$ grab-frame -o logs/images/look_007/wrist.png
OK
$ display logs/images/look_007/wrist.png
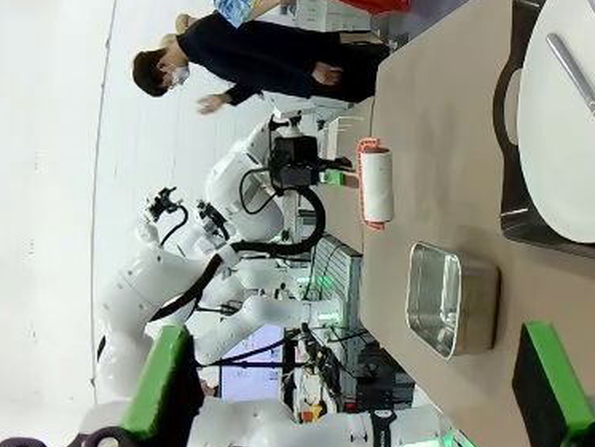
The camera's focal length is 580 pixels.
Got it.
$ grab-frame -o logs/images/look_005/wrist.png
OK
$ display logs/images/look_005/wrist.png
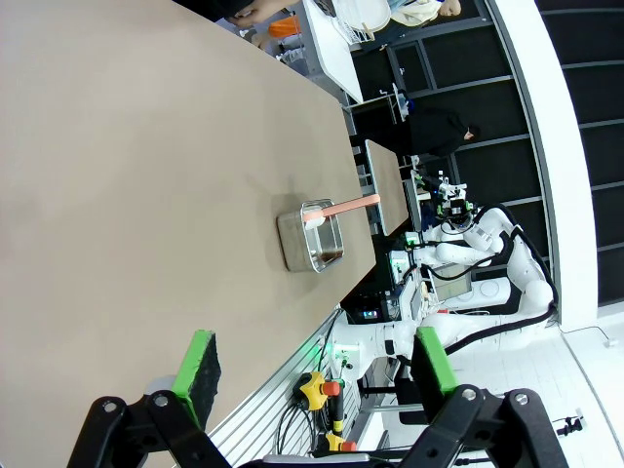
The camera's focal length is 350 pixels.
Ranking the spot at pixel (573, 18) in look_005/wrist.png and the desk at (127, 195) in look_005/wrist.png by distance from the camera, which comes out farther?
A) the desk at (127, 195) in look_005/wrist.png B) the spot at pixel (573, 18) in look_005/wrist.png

B

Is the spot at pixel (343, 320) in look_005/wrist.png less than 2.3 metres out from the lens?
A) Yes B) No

A

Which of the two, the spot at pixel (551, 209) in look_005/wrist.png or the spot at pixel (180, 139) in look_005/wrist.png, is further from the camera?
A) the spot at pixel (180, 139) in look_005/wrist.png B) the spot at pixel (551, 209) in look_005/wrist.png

B

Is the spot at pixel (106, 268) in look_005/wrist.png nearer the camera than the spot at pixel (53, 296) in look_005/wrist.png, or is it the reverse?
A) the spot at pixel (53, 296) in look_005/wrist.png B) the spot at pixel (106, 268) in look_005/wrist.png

A

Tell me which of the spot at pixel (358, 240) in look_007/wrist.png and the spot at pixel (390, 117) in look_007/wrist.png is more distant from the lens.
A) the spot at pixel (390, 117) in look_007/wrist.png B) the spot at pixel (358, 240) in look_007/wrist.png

B

